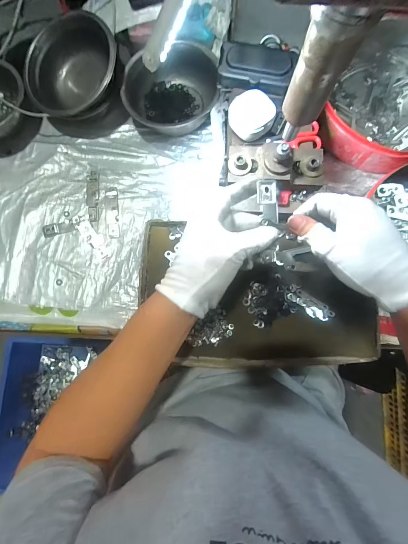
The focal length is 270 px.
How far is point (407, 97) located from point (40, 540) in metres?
0.753

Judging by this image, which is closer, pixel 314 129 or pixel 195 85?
pixel 314 129

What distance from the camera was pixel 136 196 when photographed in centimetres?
47.4

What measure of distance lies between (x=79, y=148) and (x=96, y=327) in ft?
1.047

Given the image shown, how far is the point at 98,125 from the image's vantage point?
49.7 cm

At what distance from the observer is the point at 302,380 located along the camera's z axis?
0.474 metres

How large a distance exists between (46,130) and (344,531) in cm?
65.4

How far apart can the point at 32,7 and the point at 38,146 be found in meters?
0.219

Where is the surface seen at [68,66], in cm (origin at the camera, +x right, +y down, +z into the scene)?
(-23.1, -35.0, 46.7)

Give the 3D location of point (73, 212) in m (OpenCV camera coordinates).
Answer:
(-0.223, -0.102, 0.470)

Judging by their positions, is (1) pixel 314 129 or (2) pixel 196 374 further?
(2) pixel 196 374

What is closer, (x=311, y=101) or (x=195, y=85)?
(x=311, y=101)

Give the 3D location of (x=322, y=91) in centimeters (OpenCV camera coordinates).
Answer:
(9.5, -14.4, 22.0)

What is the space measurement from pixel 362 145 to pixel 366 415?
994 mm

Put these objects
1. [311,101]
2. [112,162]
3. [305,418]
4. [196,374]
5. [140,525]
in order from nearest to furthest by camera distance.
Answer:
[140,525] < [311,101] < [305,418] < [196,374] < [112,162]

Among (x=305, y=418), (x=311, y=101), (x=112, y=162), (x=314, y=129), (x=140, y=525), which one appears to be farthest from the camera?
(x=112, y=162)

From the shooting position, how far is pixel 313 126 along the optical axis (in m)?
0.373

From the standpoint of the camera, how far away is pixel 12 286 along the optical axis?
17.59 inches

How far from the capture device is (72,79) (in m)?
0.477

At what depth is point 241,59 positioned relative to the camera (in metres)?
0.360

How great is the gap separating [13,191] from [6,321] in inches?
8.81

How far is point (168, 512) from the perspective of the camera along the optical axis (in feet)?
0.632

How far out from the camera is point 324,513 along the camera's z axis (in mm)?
196
